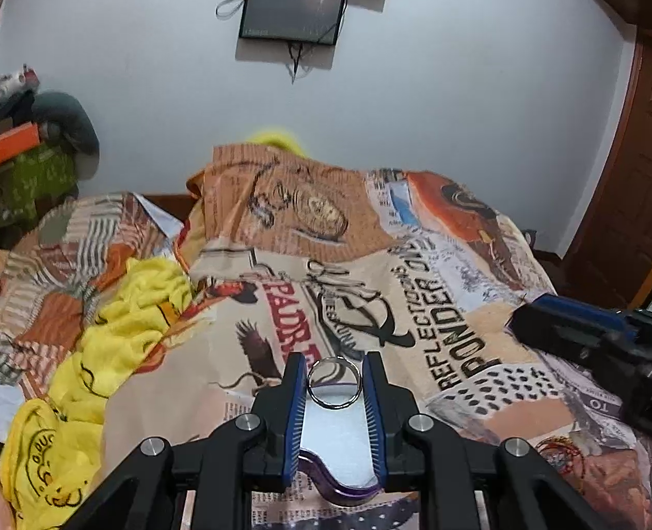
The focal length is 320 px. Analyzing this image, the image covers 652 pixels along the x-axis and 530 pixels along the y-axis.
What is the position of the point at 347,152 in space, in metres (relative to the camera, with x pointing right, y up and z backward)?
(0.098, 0.540, -1.450)

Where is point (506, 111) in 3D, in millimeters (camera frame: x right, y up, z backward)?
(954, 844, -1361)

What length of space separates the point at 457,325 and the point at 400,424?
0.32 metres

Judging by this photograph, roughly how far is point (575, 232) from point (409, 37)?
1.76 meters

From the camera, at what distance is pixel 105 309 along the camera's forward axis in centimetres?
40.7

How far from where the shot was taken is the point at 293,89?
4.089ft

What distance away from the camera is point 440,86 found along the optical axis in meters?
1.28

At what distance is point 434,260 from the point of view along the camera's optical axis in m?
0.49

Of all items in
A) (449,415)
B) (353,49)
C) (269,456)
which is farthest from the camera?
(353,49)

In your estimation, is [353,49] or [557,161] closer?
[353,49]

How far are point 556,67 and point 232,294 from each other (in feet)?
6.66

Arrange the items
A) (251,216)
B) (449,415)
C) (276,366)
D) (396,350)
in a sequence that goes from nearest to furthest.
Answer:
(449,415), (276,366), (396,350), (251,216)

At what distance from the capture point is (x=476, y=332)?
0.34 meters

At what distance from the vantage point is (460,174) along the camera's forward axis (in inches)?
62.03

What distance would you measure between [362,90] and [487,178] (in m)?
0.87

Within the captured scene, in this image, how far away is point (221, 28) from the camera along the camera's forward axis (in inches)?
40.41

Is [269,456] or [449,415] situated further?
[449,415]

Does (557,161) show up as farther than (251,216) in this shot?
Yes

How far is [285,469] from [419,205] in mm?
800

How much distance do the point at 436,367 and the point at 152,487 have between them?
0.31 meters

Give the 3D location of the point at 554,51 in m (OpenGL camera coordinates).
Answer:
(1.265, 1.240, -1.128)

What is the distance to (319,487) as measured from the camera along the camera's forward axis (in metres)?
0.19

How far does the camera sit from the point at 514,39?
111.1 centimetres
